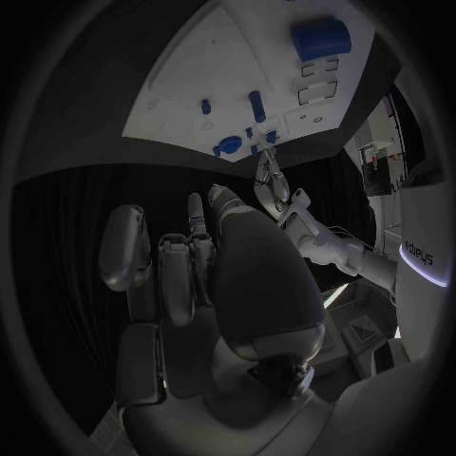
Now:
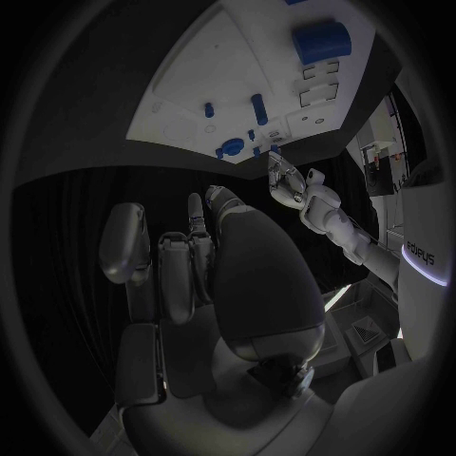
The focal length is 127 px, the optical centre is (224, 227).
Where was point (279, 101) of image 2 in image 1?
[277, 98]
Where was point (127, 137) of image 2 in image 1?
[123, 134]
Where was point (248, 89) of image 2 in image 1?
[246, 86]
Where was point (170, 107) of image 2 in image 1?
[167, 104]
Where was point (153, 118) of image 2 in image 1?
[149, 115]
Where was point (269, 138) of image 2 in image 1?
[267, 136]
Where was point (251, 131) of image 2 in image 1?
[249, 129]
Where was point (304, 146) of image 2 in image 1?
[302, 145]
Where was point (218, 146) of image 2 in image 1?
[216, 144]
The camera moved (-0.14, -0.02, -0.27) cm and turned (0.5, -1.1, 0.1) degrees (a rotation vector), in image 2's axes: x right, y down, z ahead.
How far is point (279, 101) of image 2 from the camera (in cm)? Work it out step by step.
Match in image 1: (277, 98)
Lens distortion: too large to triangulate
Depth by eye ≈ 17.0 cm
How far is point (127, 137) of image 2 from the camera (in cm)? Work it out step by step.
Match in image 1: (123, 134)
Lens distortion: too large to triangulate
Depth by eye ≈ 16.8 cm
